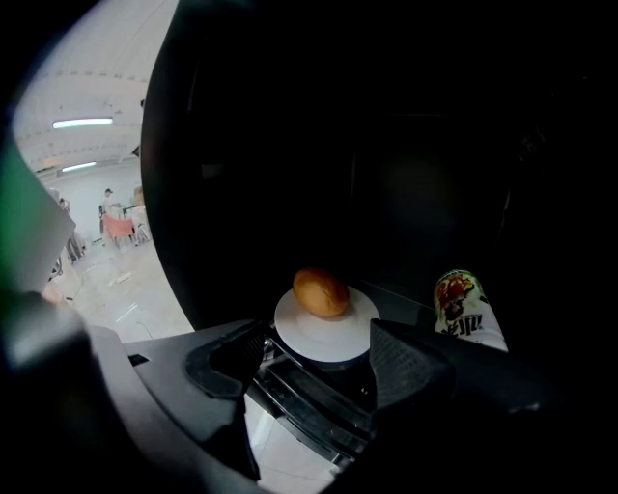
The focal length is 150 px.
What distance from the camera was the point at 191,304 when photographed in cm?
13.6

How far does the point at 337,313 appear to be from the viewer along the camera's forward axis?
20.7 centimetres

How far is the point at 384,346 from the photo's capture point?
0.206 ft

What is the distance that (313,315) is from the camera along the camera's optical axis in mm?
216

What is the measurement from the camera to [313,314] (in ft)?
0.714

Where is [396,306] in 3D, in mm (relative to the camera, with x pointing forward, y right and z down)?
(265, 175, 122)

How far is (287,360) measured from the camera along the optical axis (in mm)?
198

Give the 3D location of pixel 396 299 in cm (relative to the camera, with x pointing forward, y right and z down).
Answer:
(27.7, 18.1, 11.2)

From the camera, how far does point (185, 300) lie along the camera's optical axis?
0.131m

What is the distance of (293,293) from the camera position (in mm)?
245

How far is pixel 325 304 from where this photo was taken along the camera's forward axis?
8.20 inches

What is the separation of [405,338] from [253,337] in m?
0.078

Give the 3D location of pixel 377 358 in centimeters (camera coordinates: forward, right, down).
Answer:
(6.7, 3.7, 6.4)
